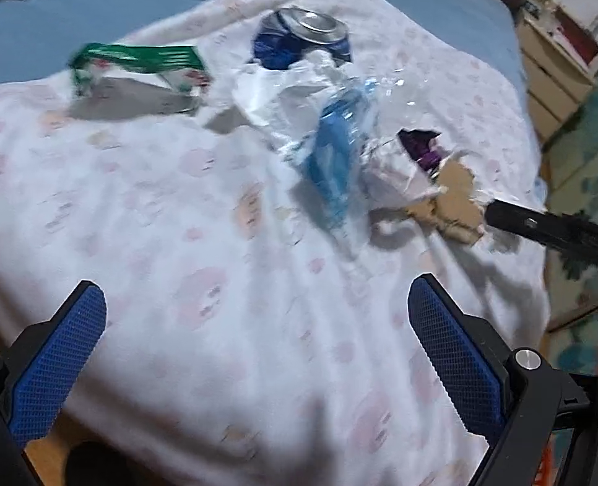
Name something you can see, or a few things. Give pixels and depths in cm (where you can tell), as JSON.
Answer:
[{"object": "clear plastic bottle", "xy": [336, 150]}, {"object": "white patterned blanket", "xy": [194, 255], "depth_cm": 19.1}, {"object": "green wrapper", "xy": [138, 63], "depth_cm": 22.9}, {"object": "crushed blue can", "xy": [302, 35], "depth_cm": 29.4}, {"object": "light wooden nightstand", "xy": [559, 75], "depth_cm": 132.8}]

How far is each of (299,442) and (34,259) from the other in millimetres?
157

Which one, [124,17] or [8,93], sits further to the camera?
[124,17]

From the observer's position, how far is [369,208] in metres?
0.257

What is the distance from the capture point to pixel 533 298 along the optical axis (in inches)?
12.60

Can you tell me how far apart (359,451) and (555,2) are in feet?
6.850

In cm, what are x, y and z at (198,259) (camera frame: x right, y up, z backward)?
(-5.1, -0.9, -19.1)

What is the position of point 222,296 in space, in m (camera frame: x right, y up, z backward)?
(-0.037, -0.027, -0.184)

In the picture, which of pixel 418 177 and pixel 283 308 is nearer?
pixel 283 308

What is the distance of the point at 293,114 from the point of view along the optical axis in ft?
0.963

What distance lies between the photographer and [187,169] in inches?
9.89

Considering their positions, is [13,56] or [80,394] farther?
[13,56]

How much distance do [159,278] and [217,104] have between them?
188 millimetres

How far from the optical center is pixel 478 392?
0.078 meters

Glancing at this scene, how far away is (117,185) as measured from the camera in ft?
0.645

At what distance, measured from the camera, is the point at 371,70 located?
0.459 m

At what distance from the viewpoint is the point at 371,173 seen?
0.243 m

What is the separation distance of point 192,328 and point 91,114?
190 mm
